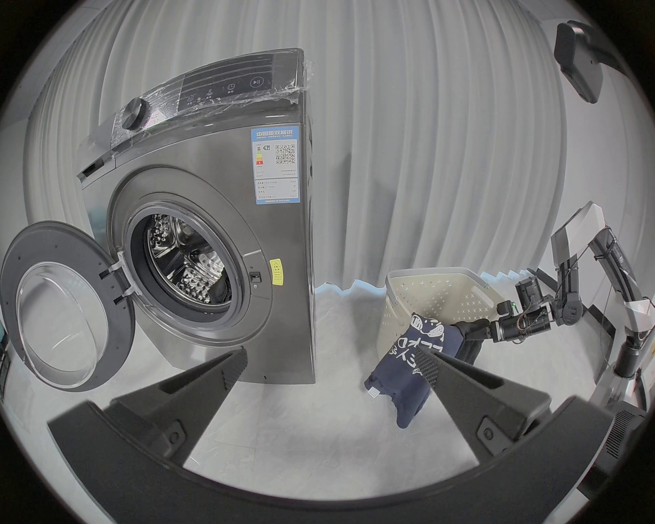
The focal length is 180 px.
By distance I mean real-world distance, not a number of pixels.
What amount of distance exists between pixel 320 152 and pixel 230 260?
65.5 centimetres

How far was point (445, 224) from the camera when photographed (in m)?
0.867

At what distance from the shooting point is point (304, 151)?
0.733ft

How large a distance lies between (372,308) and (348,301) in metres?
0.135

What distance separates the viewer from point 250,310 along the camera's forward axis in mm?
357

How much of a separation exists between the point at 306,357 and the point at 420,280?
1.509 ft

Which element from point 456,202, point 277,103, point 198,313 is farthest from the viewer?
point 456,202

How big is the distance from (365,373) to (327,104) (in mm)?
1114

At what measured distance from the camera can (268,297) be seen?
1.109 ft

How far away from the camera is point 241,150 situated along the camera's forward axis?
208 millimetres

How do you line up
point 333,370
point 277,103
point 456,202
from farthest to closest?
1. point 456,202
2. point 333,370
3. point 277,103

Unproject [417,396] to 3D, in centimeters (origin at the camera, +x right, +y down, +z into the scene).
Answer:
(23.7, 35.8, 36.6)

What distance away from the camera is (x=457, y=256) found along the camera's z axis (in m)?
0.980

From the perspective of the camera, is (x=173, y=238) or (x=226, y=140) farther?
(x=173, y=238)

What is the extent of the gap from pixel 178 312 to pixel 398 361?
0.602m

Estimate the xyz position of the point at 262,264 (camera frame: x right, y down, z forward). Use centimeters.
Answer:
(-11.4, 0.6, 30.2)

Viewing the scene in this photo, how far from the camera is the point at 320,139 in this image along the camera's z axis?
0.680m

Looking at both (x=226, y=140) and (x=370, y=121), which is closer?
(x=226, y=140)

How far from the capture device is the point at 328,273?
3.379 feet

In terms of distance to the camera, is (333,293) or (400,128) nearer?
(400,128)

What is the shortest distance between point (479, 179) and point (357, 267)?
883 mm

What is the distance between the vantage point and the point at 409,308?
2.115 ft

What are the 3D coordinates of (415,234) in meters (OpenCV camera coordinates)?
(0.467, -0.143, 0.880)
